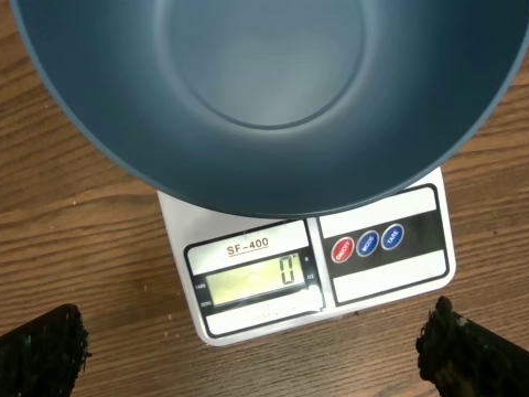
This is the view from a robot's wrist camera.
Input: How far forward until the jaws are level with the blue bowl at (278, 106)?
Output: 11.1 centimetres
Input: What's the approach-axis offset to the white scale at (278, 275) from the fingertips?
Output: 8.8 centimetres
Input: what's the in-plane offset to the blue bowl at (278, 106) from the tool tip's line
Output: Right: 0.9 centimetres and up: 3.5 centimetres
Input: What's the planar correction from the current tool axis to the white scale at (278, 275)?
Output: Right: 1.0 centimetres and down: 5.2 centimetres
